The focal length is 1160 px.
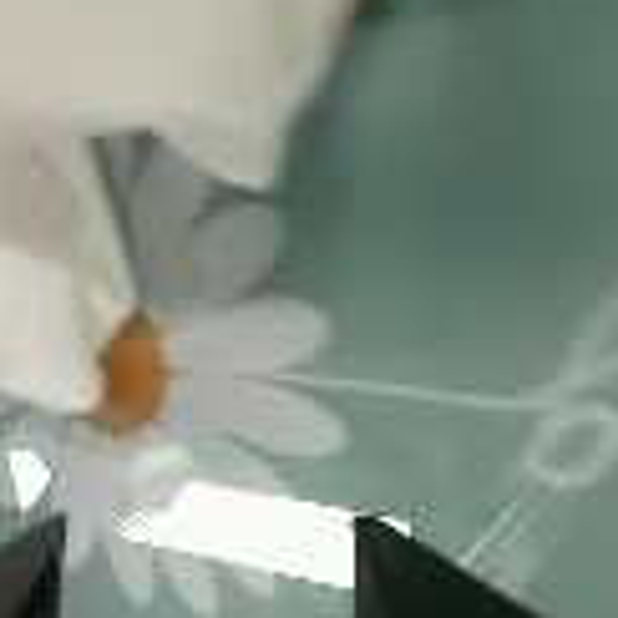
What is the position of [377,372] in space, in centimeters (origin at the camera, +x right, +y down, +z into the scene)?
(1.3, 1.2, 23.0)

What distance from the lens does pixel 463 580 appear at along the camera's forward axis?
16.7 centimetres

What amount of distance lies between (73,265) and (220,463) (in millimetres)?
58

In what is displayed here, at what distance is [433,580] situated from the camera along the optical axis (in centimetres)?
16.6

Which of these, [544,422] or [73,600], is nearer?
[544,422]

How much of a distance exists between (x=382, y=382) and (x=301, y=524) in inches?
1.75

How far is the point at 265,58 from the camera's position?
19.4 cm

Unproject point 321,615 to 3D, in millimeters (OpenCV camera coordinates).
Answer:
(3, 69, 263)

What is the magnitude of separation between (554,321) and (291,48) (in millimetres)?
65

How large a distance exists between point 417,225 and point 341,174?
17 millimetres

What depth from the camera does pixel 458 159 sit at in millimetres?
204

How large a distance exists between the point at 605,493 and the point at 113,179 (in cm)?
11.8

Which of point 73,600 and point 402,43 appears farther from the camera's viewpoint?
point 73,600

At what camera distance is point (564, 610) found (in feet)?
0.741

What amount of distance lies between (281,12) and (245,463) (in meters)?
0.107

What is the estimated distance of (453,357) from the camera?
0.720 feet

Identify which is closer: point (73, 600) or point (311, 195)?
point (311, 195)

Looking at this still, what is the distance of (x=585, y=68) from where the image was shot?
0.187 meters

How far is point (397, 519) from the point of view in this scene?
0.238 metres

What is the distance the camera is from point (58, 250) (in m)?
0.235

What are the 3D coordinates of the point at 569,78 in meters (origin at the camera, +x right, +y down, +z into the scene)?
(0.041, -0.036, 0.189)
